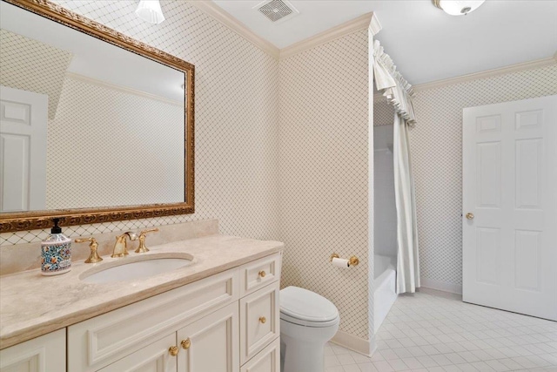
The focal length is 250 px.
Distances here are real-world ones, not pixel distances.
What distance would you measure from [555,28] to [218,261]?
301cm

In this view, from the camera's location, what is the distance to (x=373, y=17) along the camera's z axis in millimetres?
1773

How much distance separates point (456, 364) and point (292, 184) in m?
1.73

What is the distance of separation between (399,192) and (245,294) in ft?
6.94

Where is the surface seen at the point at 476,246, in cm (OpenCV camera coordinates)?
(206, 62, 262)

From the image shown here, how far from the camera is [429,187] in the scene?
3.00 m

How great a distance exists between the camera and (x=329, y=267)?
6.59 feet

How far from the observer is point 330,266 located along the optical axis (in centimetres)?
200

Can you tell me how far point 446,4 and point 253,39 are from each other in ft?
4.39

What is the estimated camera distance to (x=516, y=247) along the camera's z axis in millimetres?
2432

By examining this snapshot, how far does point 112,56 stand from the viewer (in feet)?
4.09

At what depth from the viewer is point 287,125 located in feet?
7.42

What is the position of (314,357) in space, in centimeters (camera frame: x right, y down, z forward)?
(22, 105, 155)

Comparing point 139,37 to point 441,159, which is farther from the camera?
point 441,159

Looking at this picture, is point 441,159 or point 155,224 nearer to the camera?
point 155,224

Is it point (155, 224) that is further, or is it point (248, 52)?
point (248, 52)

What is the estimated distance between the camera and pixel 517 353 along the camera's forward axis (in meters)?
1.84

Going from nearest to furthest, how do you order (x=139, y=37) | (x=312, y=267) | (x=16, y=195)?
1. (x=16, y=195)
2. (x=139, y=37)
3. (x=312, y=267)

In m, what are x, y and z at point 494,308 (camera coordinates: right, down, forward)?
(2.16, 1.22, 2.52)

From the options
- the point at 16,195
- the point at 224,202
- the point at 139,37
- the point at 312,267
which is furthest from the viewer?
the point at 312,267

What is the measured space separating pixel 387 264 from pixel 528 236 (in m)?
1.31

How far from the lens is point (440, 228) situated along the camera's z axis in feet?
9.65

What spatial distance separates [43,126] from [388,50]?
2.50 m
